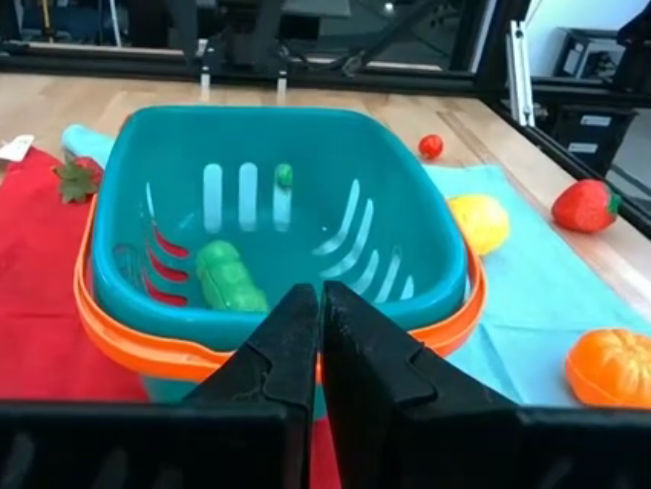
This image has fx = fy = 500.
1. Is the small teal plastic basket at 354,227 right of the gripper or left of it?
Aligning the TCP with the small teal plastic basket at 354,227 requires a shift to the right.
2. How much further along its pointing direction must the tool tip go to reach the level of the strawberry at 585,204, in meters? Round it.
The fingertips would draw even with the strawberry at 585,204 after a forward move of 0.29 m.
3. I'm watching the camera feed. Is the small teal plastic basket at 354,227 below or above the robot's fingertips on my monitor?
In the photo, the small teal plastic basket at 354,227 is above the robot's fingertips.
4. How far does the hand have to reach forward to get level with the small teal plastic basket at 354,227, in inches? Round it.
Only counting the approach direction, the small teal plastic basket at 354,227 is forward of the fingertip plane by 9 in.
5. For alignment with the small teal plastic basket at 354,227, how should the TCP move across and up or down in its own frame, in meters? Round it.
The sideways and vertical offset from the gripper's axis to the small teal plastic basket at 354,227 is 0.05 m to the right and 0.07 m down.
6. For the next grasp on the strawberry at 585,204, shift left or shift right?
From the hand's current position, the strawberry at 585,204 is to the right.
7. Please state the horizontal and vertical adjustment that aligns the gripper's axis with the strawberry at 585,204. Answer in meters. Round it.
To center the strawberry at 585,204 on the tool axis, the gripper moves 0.25 m to the right and 0.07 m down.
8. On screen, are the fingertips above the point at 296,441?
Yes.
